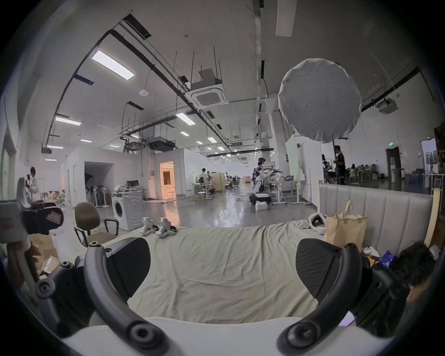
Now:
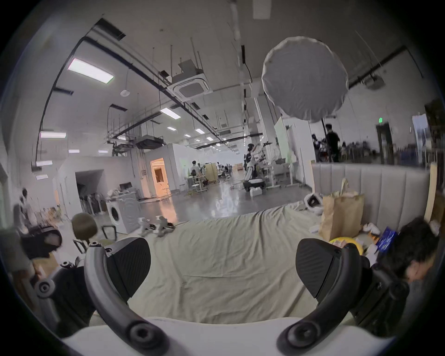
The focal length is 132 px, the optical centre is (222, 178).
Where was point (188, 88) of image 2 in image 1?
[205, 97]
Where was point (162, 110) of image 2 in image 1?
[177, 114]
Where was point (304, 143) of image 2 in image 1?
[313, 162]
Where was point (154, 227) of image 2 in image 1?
[156, 228]
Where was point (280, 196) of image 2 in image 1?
[284, 213]
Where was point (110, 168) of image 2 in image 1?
[120, 164]
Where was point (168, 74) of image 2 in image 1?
[188, 80]
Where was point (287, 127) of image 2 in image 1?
[298, 145]
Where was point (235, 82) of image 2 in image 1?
[251, 96]
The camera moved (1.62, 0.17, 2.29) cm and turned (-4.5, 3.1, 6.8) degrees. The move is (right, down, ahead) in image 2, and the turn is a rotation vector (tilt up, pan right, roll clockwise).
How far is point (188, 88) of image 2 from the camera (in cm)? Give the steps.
Match in image 1: (205, 97)
Lens distortion: too large to triangulate
Depth by eye: about 293.3 cm
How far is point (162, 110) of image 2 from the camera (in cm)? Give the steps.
Match in image 1: (177, 114)
Lens distortion: too large to triangulate
Depth by eye: about 392.6 cm
